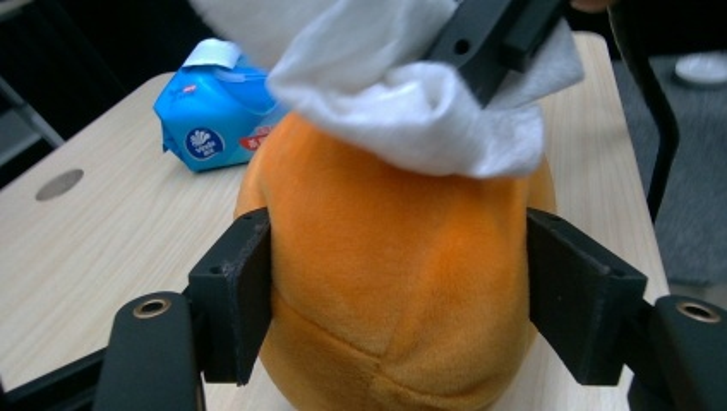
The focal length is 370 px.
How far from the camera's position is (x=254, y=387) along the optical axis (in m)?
0.185

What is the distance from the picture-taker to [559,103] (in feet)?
0.944

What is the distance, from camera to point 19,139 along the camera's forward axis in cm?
161.5

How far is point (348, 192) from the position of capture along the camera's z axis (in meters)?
0.078

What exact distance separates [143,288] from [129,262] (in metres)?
0.034

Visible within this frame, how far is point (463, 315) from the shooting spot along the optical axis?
0.074m

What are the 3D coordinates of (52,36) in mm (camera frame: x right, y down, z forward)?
(-1192, -648, 1415)

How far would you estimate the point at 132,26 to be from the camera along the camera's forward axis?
3.974ft

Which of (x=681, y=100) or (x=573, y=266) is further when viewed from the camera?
(x=681, y=100)

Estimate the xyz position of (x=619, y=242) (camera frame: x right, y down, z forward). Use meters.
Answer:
(0.135, 0.019, 0.195)

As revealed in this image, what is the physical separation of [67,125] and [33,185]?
1.622 meters

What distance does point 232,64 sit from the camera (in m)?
0.313

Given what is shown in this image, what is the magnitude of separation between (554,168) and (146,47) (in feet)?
4.664

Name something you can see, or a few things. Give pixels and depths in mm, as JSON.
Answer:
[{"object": "wipe", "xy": [412, 110], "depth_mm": 59}]

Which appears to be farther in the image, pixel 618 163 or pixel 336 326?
pixel 618 163

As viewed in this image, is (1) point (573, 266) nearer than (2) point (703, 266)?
Yes

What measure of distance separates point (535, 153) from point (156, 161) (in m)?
0.386

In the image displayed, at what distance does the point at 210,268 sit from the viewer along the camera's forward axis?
0.069m
